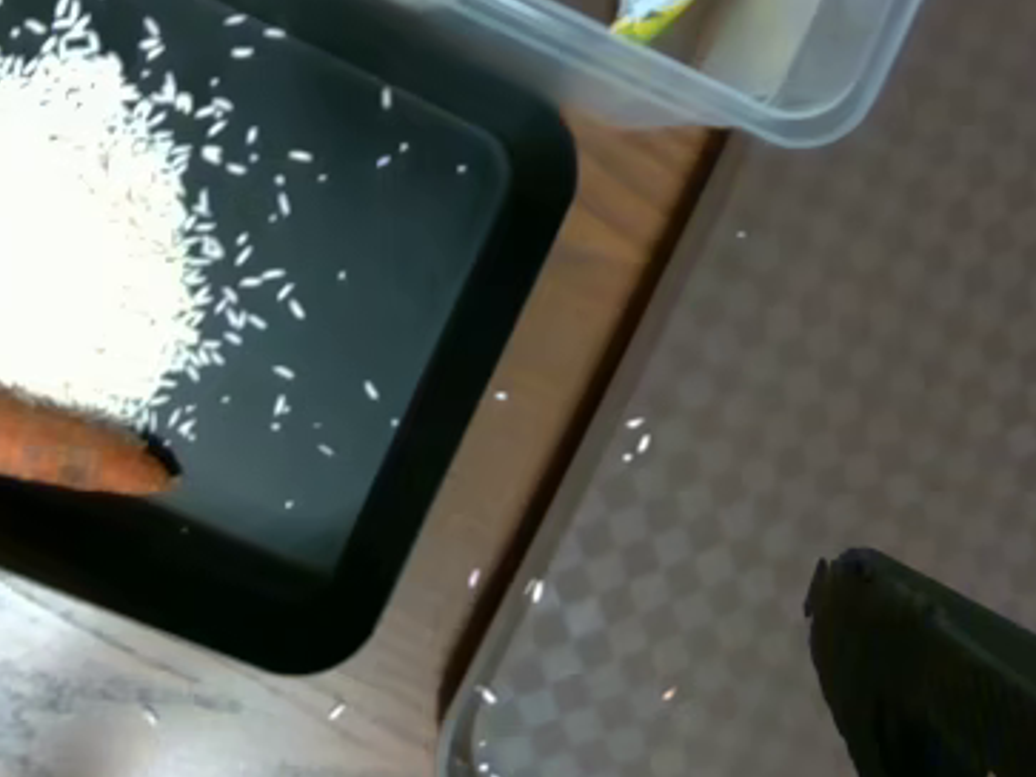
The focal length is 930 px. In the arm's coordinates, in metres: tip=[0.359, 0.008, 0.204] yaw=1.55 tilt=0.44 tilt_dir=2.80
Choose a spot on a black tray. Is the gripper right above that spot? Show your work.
Black tray: at (252, 572)
Where the gripper would land: (285, 355)
Gap right in the picture: about -0.010 m
Gap up in the picture: about -0.071 m
Picture right, in the arm's axes = (cos(yaw), sin(yaw)) = (cos(1.55), sin(1.55)) = (0.021, 1.000)
Picture up, in the arm's axes = (-sin(yaw), cos(yaw)) = (-1.000, 0.021)
Move = gap right * picture right + gap up * picture up = -0.010 * (0.021, 1.000) + (-0.071) * (-1.000, 0.021) = (0.071, -0.011) m
Goal = tip + move = (0.359, 0.008) + (0.071, -0.011) = (0.430, -0.003) m
Distance to move = sqrt(0.071^2 + (-0.011)^2) = 0.072 m
Lined up (within 0.02 m)? 0.072 >= 0.02, so no
